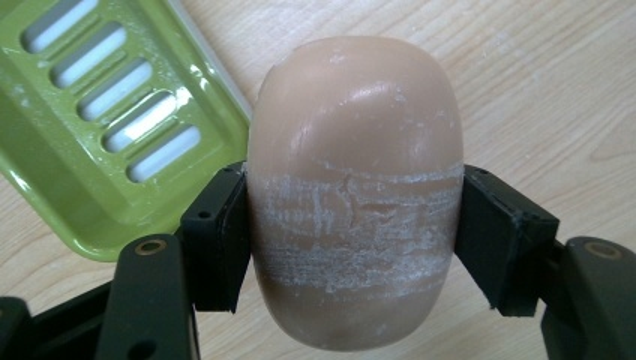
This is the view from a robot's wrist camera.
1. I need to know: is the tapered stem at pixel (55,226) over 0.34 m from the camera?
I can't find the tapered stem in this picture.
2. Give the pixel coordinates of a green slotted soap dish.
(96,113)
